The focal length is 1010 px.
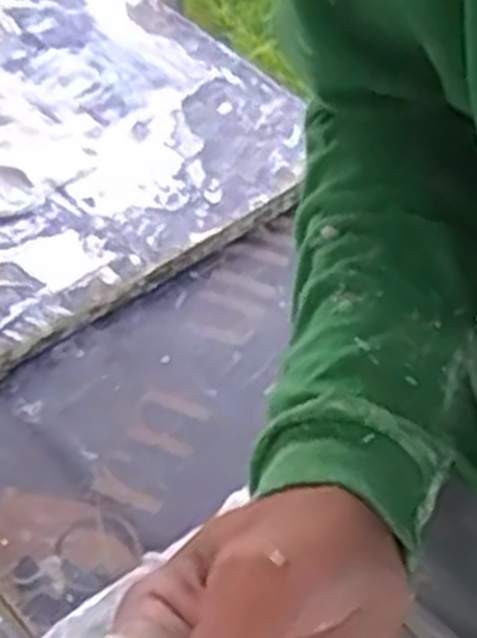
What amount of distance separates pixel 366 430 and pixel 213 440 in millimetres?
307

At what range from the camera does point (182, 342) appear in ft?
2.267

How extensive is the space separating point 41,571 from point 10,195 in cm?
29.2

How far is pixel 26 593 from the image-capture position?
22.13 inches

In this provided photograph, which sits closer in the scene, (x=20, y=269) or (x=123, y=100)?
(x=20, y=269)

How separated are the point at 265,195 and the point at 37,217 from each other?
0.167 meters

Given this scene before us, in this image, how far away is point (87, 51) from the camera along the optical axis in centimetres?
86.1

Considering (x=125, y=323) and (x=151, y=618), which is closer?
(x=151, y=618)

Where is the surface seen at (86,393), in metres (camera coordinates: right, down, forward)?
(-0.099, 0.048, 0.651)

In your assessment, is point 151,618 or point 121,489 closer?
point 151,618

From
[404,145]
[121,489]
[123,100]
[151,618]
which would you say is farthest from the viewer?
[123,100]

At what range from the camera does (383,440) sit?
1.114 feet

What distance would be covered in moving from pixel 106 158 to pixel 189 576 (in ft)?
1.720

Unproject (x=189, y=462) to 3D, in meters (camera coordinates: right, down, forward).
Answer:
(-0.031, 0.089, 0.627)

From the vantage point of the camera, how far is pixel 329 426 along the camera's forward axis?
343mm

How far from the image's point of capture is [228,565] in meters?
0.281

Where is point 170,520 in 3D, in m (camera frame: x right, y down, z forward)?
(-0.040, 0.120, 0.599)

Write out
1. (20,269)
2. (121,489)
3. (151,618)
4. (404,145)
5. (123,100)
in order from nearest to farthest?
(151,618) → (404,145) → (121,489) → (20,269) → (123,100)

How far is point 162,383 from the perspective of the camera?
669 mm

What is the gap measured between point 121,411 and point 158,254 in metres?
0.124

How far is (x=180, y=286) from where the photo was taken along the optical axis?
28.40 inches

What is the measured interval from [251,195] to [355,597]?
1.581 ft

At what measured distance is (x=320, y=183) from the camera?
0.433 metres
